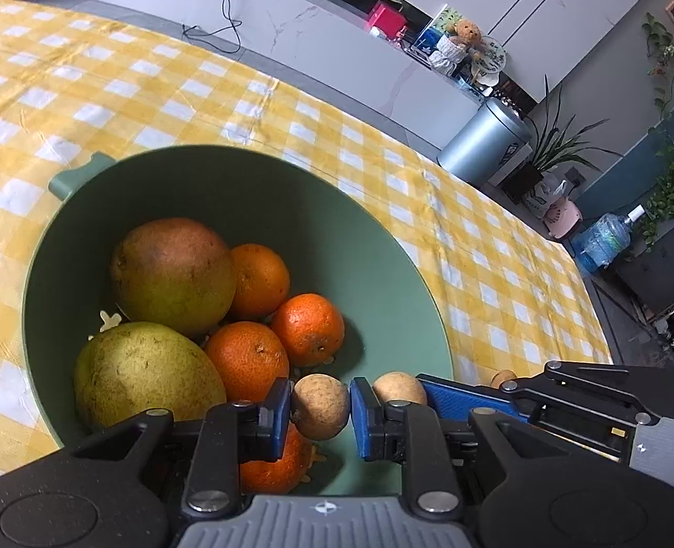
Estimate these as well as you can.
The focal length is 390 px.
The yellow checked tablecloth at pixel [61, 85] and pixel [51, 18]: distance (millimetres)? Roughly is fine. Approx. 190 mm
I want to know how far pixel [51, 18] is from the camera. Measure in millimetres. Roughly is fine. Approx. 310 mm
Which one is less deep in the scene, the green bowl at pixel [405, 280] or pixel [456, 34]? The green bowl at pixel [405, 280]
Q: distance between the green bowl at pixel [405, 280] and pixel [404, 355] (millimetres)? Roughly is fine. Approx. 43 mm
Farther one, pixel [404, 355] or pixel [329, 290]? Pixel [329, 290]
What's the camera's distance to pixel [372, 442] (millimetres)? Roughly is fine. Approx. 97 mm
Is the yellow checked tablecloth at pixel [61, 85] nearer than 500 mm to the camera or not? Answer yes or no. Yes
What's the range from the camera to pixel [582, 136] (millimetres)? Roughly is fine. Approx. 1895 mm
